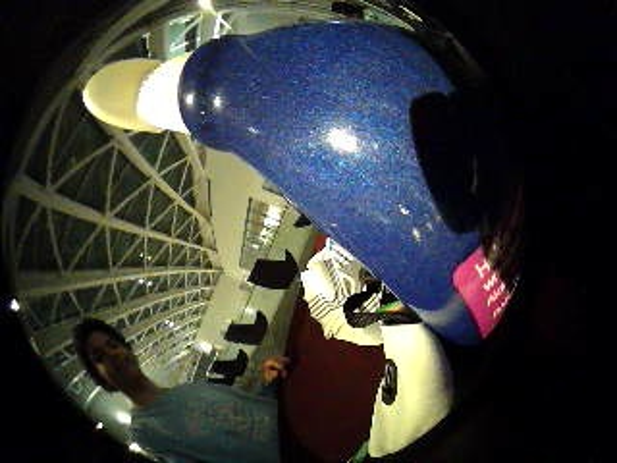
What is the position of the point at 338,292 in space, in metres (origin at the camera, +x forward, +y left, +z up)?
(0.222, -0.107, -0.118)

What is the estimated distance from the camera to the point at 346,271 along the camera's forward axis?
225 mm

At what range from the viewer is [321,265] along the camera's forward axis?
0.246 m

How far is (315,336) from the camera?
289mm

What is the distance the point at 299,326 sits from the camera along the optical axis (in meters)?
0.380

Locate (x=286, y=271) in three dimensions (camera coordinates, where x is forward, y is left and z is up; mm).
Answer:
(2366, -206, -811)

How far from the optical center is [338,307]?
0.223m

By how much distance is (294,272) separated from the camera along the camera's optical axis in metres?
2.392

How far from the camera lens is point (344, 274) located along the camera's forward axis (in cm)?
22.4

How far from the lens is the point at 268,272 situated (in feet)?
7.364

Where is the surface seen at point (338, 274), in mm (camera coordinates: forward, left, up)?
(230, -108, -90)

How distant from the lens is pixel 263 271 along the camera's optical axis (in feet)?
7.313
